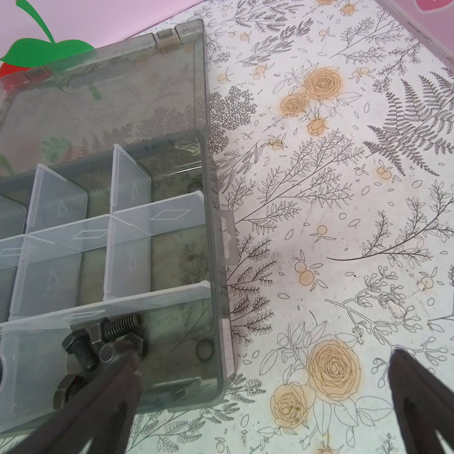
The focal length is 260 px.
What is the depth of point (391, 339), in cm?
19.3
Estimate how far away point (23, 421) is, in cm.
17.1
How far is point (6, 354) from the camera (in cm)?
17.2
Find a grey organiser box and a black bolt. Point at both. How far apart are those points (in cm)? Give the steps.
Grey organiser box: at (66, 229), depth ≈ 20.7 cm
Black bolt: at (76, 342), depth ≈ 20.7 cm
Difference in the image plane ≈ 8.7 cm
Depth difference = 20.7 - 20.7 = 0.0 cm
Distance = √(difference in the image plane² + depth difference²) = √(8.7² + 0.0²) = 8.7 cm
